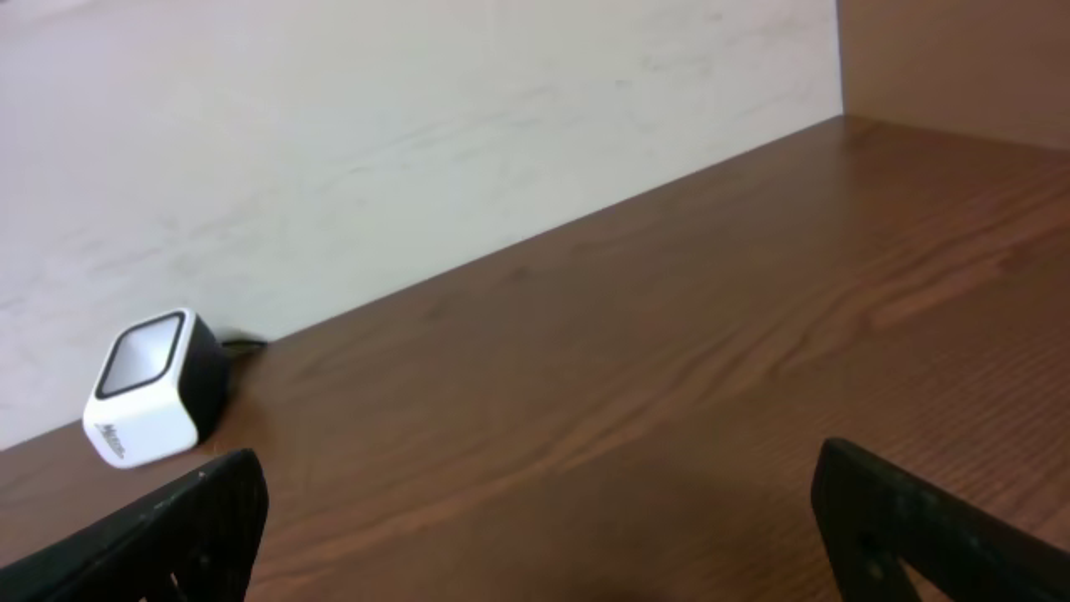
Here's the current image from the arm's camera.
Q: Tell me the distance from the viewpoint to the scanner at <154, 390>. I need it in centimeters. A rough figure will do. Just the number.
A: 44
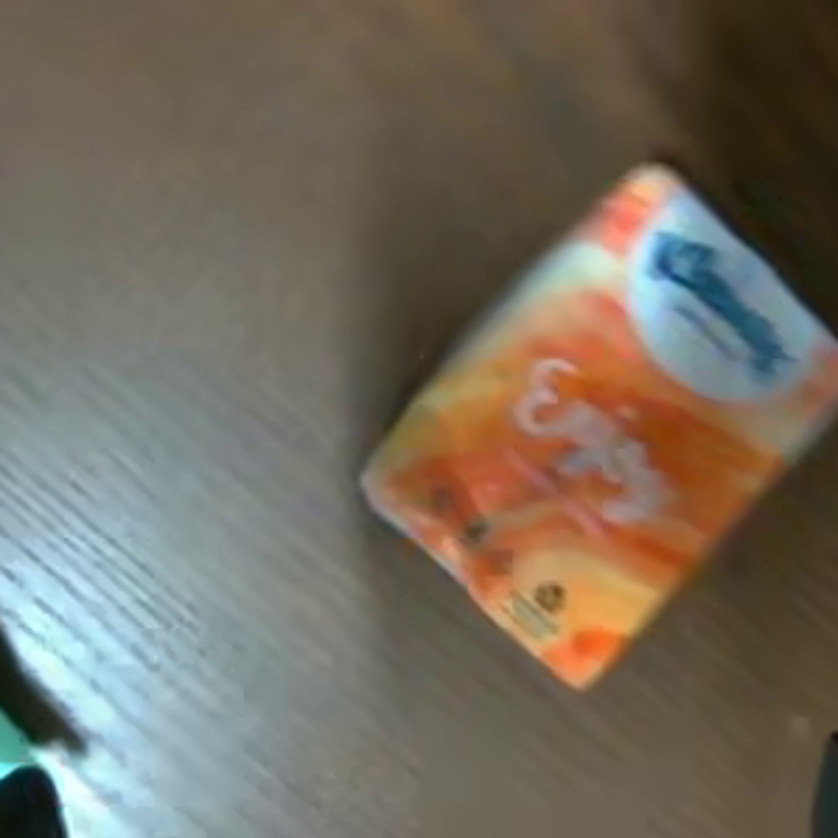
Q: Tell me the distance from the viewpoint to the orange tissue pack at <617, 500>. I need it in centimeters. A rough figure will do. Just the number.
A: 15
